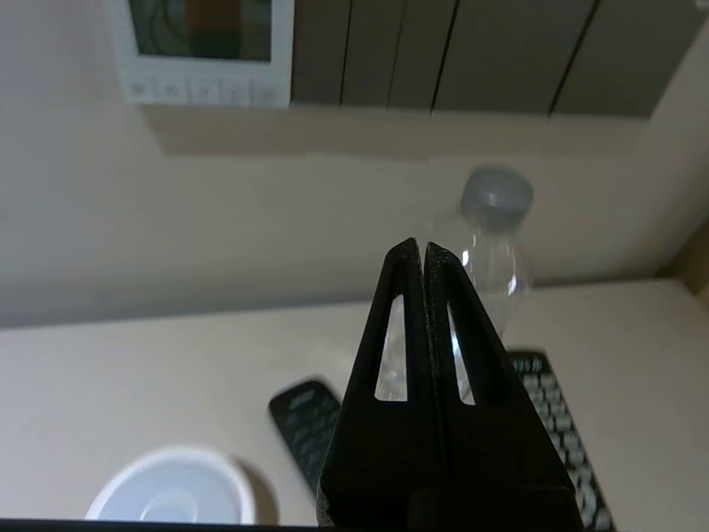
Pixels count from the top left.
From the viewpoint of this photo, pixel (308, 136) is 31 cm away.
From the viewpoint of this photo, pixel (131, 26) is 23 cm away.
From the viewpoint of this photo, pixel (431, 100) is 29 cm away.
